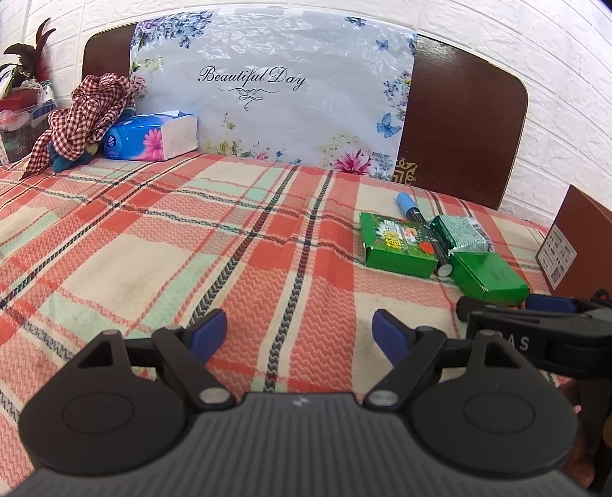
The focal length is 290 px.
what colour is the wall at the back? white
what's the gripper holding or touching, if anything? nothing
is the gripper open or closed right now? open
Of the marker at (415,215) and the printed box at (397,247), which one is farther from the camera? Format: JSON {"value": "marker"}
